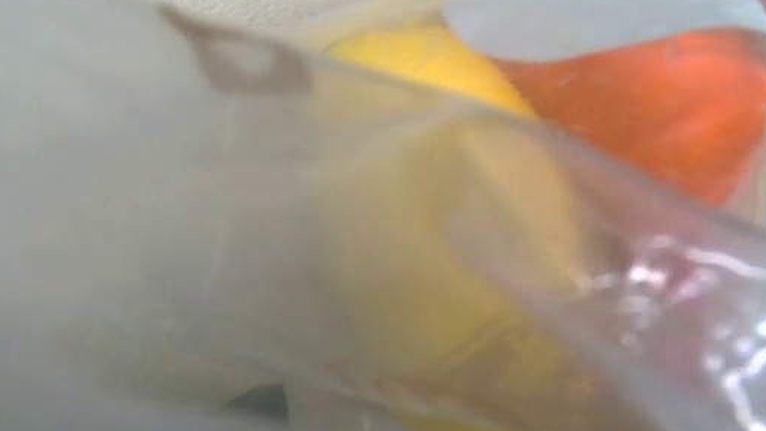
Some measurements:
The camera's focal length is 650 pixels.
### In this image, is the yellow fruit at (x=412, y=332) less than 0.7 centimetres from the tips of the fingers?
Nope.

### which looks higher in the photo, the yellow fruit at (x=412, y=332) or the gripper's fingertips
The yellow fruit at (x=412, y=332).

